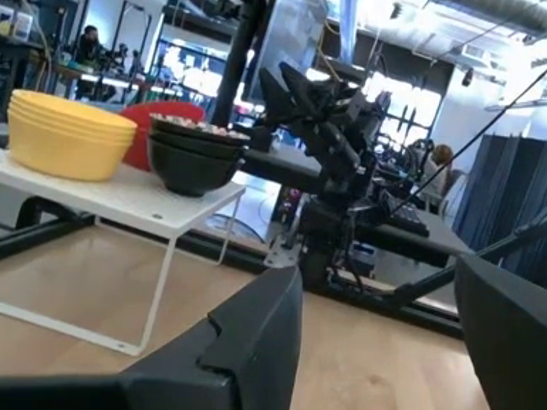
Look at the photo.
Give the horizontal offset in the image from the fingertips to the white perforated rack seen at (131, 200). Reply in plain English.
Maybe 0.210 m left.
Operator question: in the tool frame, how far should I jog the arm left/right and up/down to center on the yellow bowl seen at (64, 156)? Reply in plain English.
Move the gripper 0.261 m left and 0.059 m down.
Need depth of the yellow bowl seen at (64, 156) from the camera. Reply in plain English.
It's 0.428 m away.
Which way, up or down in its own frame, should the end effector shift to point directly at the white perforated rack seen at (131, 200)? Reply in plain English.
Move down.
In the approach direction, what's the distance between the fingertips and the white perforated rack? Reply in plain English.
0.327 m in the pointing direction.
